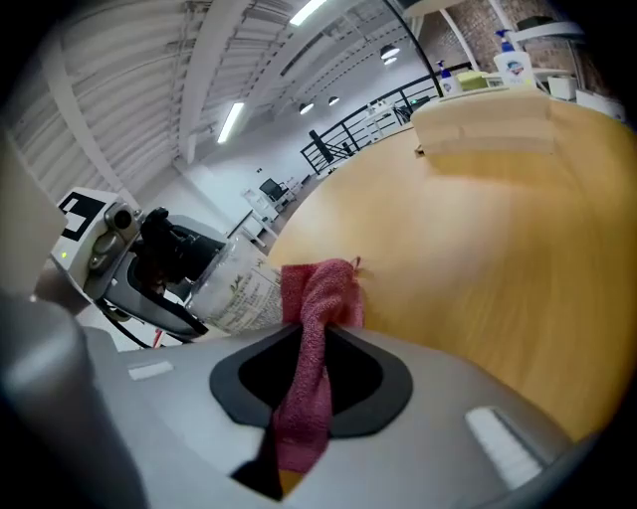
How much further from the camera does point column 257, row 174 appear to be than point column 404, row 186? -> 144.4 inches
How much further from the camera does point column 316, row 145 appear to be than the cloth at column 317, row 299? -> 134.4 inches
How much further from the camera does point column 251, row 177 appear to be than point column 319, row 366? -> 145.1 inches
